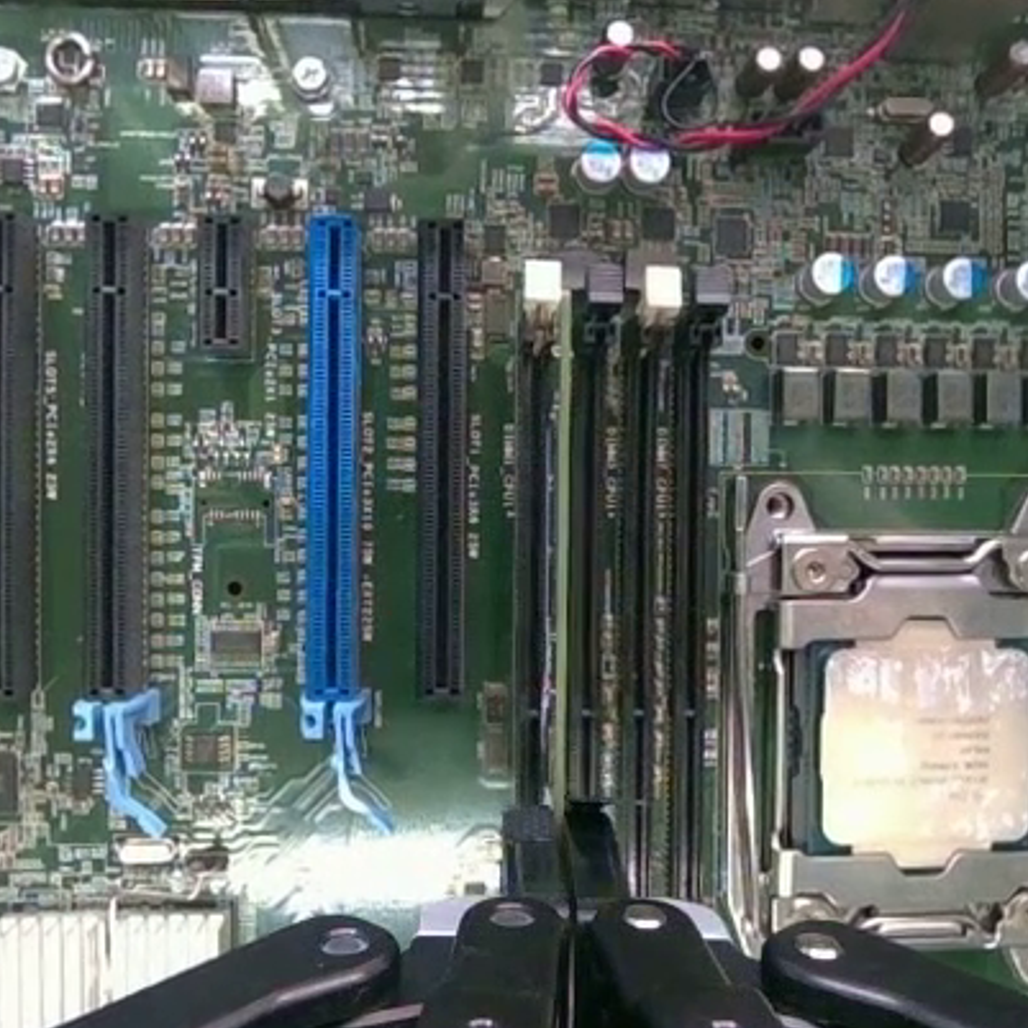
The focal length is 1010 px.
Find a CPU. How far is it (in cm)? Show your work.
Pixel: (931, 749)
Edge pixels: (928, 621), (928, 867)
Span in pixels = 867 - 621 = 246 px
Real span ≈ 4.9 cm
Distance = focal length · real span / span in pixels = 1010 · 4.9 / 246 = 20.1 cm
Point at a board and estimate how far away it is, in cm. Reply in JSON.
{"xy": [208, 583], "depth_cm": 19.6}
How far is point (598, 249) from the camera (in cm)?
20.1
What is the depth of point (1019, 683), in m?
0.201
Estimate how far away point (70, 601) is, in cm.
19.4
